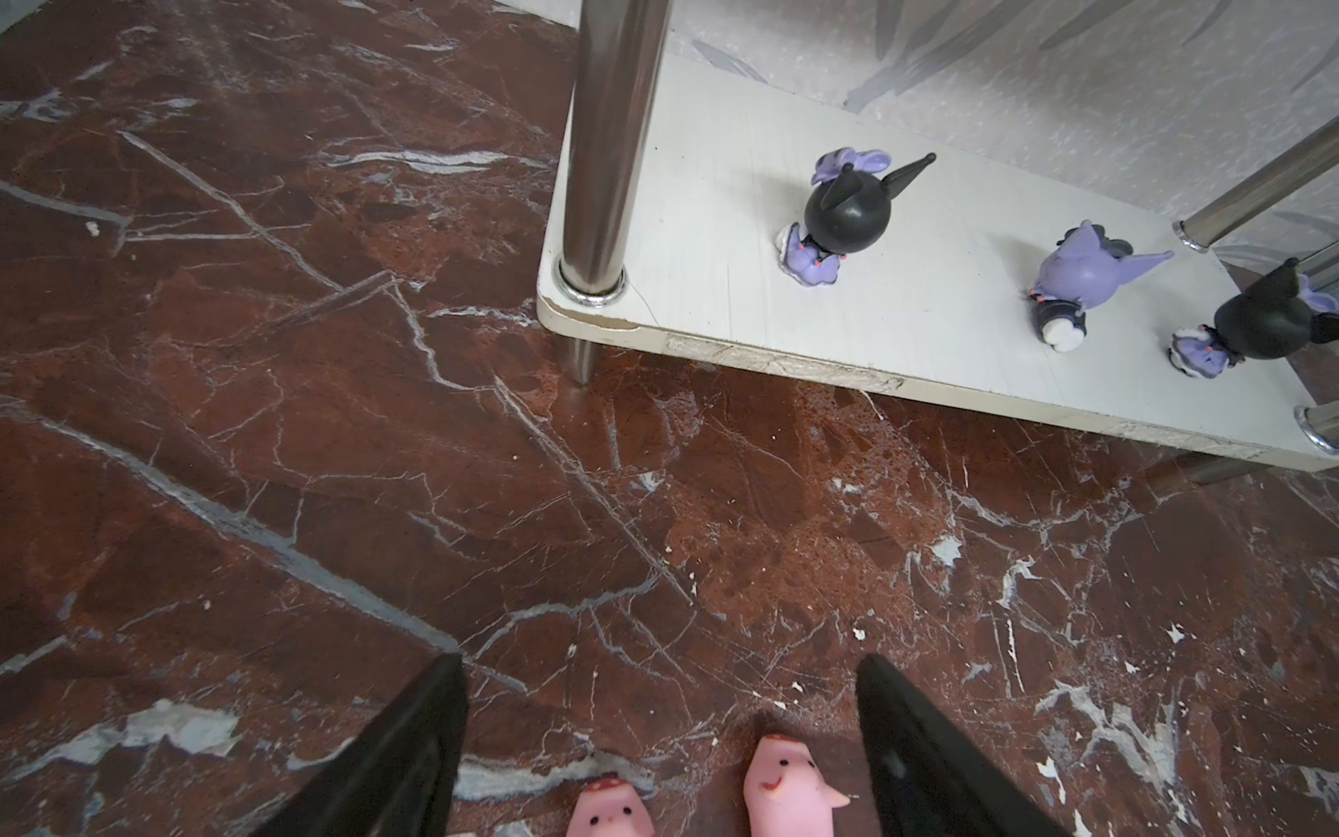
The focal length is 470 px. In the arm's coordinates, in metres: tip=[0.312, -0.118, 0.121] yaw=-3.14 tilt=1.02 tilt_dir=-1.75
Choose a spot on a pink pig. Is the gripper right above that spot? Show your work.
Pink pig: pixel (792, 800)
Going straight down, the gripper lands at: (588, 692)
Error right in the image ≈ 0.072 m
Error up in the image ≈ -0.032 m
Image right, in the arm's axes = (cos(yaw), sin(yaw)) = (cos(-3.14), sin(-3.14)) = (-1.000, -0.002)
Image up, in the arm's axes = (-sin(yaw), cos(yaw)) = (0.002, -1.000)
Move = error right × image right + error up × image up = 0.072 × (-1.000, -0.002) + (-0.032) × (0.002, -1.000) = (-0.072, 0.032) m
Goal = tip + move = (0.312, -0.118) + (-0.072, 0.032) = (0.240, -0.086) m
Distance to move = √((-0.072)² + 0.032²) = 0.079 m
Lined up (within 0.02 m)? 0.079 ≥ 0.02, so no
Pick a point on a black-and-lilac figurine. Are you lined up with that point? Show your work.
Black-and-lilac figurine: pixel (848, 210)
Going straight down, the gripper lands at: (588, 692)
Error right in the image ≈ 0.078 m
Error up in the image ≈ 0.162 m
Image right, in the arm's axes = (cos(yaw), sin(yaw)) = (cos(-3.14), sin(-3.14)) = (-1.000, -0.002)
Image up, in the arm's axes = (-sin(yaw), cos(yaw)) = (0.002, -1.000)
Move = error right × image right + error up × image up = 0.078 × (-1.000, -0.002) + 0.162 × (0.002, -1.000) = (-0.078, -0.162) m
Goal = tip + move = (0.312, -0.118) + (-0.078, -0.162) = (0.234, -0.280) m
Distance to move = √((-0.078)² + (-0.162)²) = 0.180 m
Lined up (within 0.02 m)? 0.180 ≥ 0.02, so no
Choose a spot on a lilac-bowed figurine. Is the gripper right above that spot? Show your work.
Lilac-bowed figurine: pixel (1201, 350)
Going straight down, the gripper lands at: (588, 692)
Error right in the image ≈ 0.329 m
Error up in the image ≈ 0.162 m
Image right, in the arm's axes = (cos(yaw), sin(yaw)) = (cos(-3.14), sin(-3.14)) = (-1.000, -0.002)
Image up, in the arm's axes = (-sin(yaw), cos(yaw)) = (0.002, -1.000)
Move = error right × image right + error up × image up = 0.329 × (-1.000, -0.002) + 0.162 × (0.002, -1.000) = (-0.329, -0.163) m
Goal = tip + move = (0.312, -0.118) + (-0.329, -0.163) = (-0.017, -0.281) m
Distance to move = √((-0.329)² + (-0.163)²) = 0.367 m
Lined up (within 0.02 m)? 0.367 ≥ 0.02, so no
